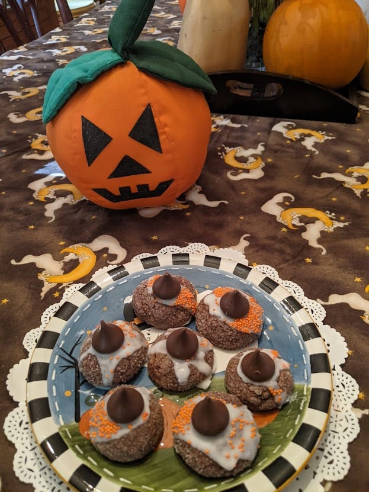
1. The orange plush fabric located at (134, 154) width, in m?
0.14 m
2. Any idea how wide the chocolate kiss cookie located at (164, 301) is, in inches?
2 in
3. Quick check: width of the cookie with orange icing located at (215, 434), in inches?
2 in
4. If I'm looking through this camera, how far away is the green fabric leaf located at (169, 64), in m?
0.48 m
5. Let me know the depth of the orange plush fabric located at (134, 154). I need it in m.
0.49 m
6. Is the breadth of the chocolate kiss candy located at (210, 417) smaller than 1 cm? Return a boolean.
false
